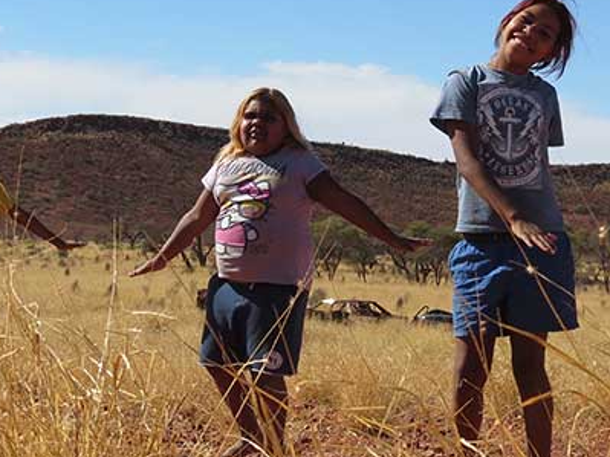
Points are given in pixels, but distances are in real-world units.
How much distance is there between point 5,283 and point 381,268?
32406 mm

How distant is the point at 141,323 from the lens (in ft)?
34.4

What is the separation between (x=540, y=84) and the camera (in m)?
3.64

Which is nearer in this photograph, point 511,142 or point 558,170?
point 511,142

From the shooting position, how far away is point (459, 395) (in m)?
3.43

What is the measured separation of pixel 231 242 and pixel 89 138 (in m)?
57.3

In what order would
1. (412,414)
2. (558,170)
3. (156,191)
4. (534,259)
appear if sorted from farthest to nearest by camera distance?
(156,191)
(558,170)
(412,414)
(534,259)

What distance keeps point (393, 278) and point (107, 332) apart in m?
27.9

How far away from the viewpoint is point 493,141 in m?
3.52

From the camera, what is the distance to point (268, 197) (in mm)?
4024

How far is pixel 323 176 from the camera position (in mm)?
4077

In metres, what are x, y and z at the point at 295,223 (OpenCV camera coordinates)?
(-0.03, -0.02, 4.03)

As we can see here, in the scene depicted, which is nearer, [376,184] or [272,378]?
[272,378]

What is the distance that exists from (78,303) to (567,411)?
10402 millimetres

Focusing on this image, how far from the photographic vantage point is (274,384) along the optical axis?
12.8ft

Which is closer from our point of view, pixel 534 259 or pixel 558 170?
pixel 534 259

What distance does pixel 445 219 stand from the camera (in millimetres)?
54113

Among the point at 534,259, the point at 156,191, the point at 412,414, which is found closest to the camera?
the point at 534,259

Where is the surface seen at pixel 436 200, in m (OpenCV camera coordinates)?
(6.44, -1.35, 56.86)

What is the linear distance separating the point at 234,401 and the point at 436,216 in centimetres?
5023

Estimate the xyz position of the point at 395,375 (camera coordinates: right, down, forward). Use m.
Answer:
(0.48, 0.79, 6.25)

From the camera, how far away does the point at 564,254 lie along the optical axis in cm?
348

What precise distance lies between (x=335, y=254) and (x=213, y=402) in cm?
2730
